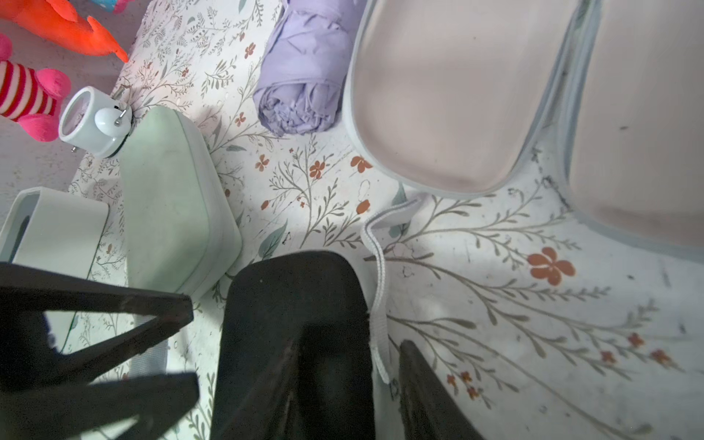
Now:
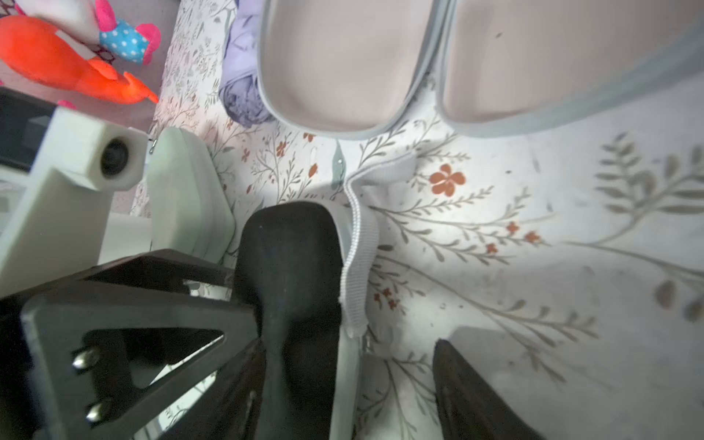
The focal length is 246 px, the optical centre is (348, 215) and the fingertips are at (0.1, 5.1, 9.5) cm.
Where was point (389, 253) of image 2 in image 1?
[470, 331]
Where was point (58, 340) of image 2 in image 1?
out of view
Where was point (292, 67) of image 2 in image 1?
[376, 90]
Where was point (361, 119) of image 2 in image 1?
[444, 170]
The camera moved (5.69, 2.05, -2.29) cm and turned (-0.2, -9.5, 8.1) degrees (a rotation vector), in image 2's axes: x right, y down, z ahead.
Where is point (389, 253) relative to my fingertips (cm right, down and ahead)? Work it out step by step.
Match in image 1: (470, 331)
Lens distortion: small
Without the rotation = (470, 331) rotated by (0.2, 9.5, -8.1) degrees = (543, 319)
Shift in x = 543 − 389 = 154 px
Pixels from centre = 543 − 348 = 195 px
Depth = (focal length × move right − pixels from centre × move ahead) / shift = (246 × 5.69 − 195 × (-2.29)) / 154 = (1399.74 − (-446.55)) / 154 = 1846.29 / 154 = 12.0 cm
Right of the camera ≈ 2.0 cm
Down from the camera ≈ 1.7 cm
Offset = (right, down, depth) − fingertips = (2.0, 1.7, 12.0) − (0.1, 5.1, 9.5) = (1.9, -3.4, 2.5) cm
If I closed now, would that point be between the fingertips? no
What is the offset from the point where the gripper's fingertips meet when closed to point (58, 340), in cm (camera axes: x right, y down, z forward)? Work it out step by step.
Match in image 1: out of view, so can't triangulate
Depth by eye ≈ 9.3 cm
Right of the camera ≈ -11.0 cm
Down from the camera ≈ 4.4 cm
Offset = (right, down, depth) − fingertips = (-11.0, 4.4, 9.3) − (0.1, 5.1, 9.5) = (-11.1, -0.7, -0.2) cm
If I closed now, would that point be between the fingertips? no
